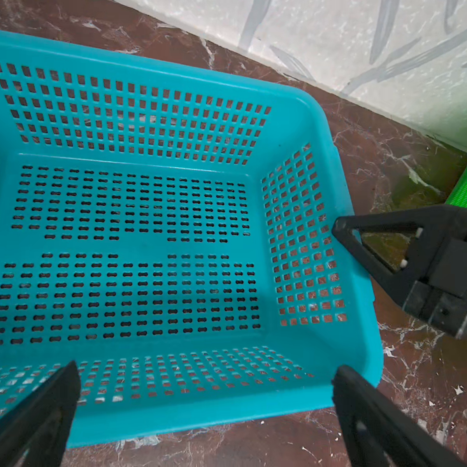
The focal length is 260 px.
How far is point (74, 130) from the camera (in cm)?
26.3
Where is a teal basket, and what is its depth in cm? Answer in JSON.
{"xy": [85, 205], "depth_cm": 27.7}
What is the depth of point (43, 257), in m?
0.250
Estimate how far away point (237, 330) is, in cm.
27.2
